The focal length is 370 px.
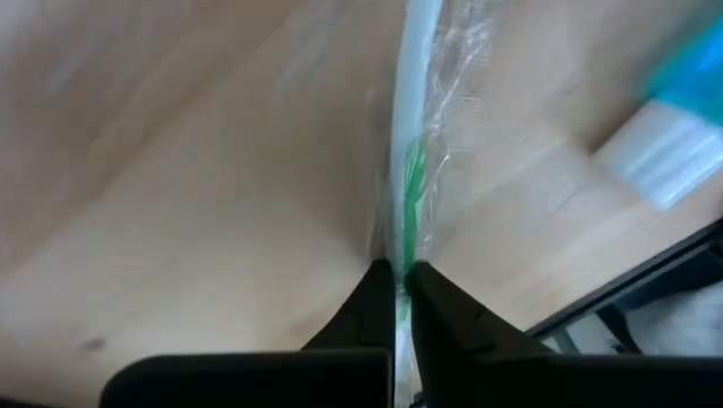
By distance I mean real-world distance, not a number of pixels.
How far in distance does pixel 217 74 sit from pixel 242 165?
1.9cm

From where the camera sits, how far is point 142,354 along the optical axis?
0.369 ft

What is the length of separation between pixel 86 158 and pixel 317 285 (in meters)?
0.06

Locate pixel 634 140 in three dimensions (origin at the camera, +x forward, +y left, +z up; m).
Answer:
(0.093, -0.070, 0.016)

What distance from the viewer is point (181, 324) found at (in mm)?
105

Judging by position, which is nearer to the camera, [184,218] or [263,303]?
[184,218]

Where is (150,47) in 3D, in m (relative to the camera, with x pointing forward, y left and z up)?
(0.061, 0.034, 0.025)

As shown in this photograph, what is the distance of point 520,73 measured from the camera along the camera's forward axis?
76 mm

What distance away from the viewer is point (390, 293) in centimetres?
8.3

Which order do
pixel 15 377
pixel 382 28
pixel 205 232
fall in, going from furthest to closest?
pixel 15 377 → pixel 205 232 → pixel 382 28

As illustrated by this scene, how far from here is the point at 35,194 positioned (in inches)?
2.88

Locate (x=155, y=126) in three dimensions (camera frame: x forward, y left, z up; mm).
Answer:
(69, 38, 14)

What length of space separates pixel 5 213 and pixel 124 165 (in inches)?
1.05

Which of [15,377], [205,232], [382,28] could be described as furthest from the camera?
[15,377]

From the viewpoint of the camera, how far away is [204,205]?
0.268ft

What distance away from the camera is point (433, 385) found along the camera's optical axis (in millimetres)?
76

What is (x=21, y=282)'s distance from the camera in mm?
86

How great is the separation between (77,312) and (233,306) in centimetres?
3.8

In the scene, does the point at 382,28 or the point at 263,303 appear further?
the point at 263,303

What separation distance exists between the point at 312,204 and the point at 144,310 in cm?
5.5

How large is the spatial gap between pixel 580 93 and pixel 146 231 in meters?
0.10

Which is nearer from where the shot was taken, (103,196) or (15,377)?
(103,196)

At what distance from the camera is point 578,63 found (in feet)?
0.25
